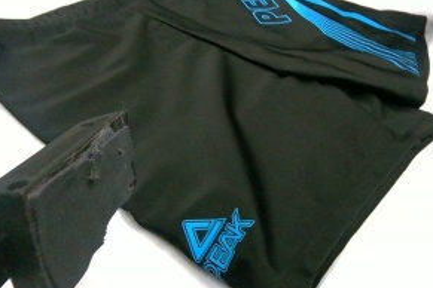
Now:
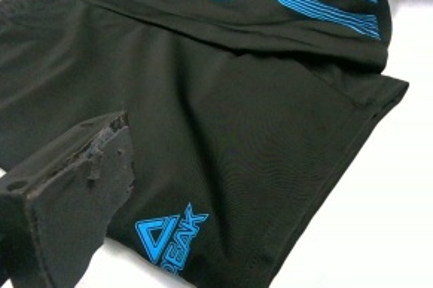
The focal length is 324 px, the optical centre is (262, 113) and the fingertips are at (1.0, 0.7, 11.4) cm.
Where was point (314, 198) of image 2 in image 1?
[353, 219]
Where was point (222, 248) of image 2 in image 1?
[266, 255]
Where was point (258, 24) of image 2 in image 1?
[301, 50]
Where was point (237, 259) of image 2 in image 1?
[278, 268]
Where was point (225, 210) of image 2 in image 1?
[268, 219]
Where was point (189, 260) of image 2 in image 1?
[233, 263]
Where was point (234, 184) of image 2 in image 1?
[277, 196]
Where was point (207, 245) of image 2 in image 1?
[252, 250]
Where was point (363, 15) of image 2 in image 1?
[403, 52]
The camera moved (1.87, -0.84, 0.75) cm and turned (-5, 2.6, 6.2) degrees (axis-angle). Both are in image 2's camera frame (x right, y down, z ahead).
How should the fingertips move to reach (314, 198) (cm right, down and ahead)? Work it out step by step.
Same point in image 1: (353, 219)
Lens distortion: small
With the camera's turn undone = (353, 219) rotated by (5, -2.6, -6.2) degrees = (344, 178)
Shift in x = 344 - 314 = 30 px
Pixels from centre = 344 - 262 = 82 px
Depth = (focal length × move right - pixels from centre × move ahead) / shift = (324 × 1.87 - 82 × 0.75) / 30 = (605.88 - 61.5) / 30 = 544.38 / 30 = 18.1 cm
Right of the camera = (x - centre x) × depth / focal length = (314 - 262) × 18.1 / 324 = 2.9 cm
Down from the camera = (y - centre y) × depth / focal length = (198 - 113) × 18.1 / 324 = 4.7 cm
From the fingertips = (right, down, depth) - fingertips = (2.9, 4.7, 18.1) - (1.0, 0.7, 11.4) = (1.9, 4.0, 6.7) cm
Between the fingers? no
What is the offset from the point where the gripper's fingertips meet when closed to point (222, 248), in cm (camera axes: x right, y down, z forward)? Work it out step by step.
Same point in image 1: (266, 255)
Lens distortion: small
With the camera's turn undone = (266, 255) rotated by (5, -2.6, -6.2) degrees = (265, 222)
Shift in x = 265 - 222 = 43 px
Pixels from centre = 265 - 262 = 3 px
Depth = (focal length × move right - pixels from centre × move ahead) / shift = (324 × 1.87 - 3 × 0.75) / 43 = (605.88 - 2.25) / 43 = 603.63 / 43 = 14.0 cm
Right of the camera = (x - centre x) × depth / focal length = (222 - 262) × 14.0 / 324 = -1.7 cm
Down from the camera = (y - centre y) × depth / focal length = (248 - 113) × 14.0 / 324 = 5.8 cm
From the fingertips = (right, down, depth) - fingertips = (-1.7, 5.8, 14.0) - (1.0, 0.7, 11.4) = (-2.7, 5.1, 2.6) cm
Between the fingers? no
